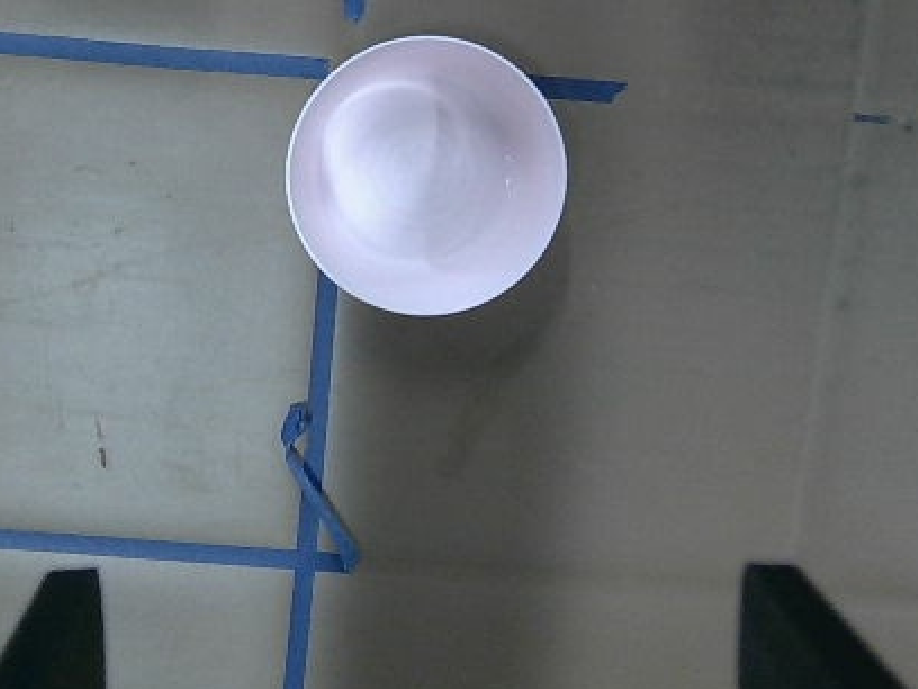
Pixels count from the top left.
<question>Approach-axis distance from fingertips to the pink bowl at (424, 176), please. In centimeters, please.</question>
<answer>32.8 cm</answer>
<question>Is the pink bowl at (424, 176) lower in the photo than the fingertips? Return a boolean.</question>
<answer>False</answer>
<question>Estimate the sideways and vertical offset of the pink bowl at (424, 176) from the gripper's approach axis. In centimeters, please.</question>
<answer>2.4 cm right, 3.5 cm up</answer>
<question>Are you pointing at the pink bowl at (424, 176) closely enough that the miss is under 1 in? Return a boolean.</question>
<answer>False</answer>
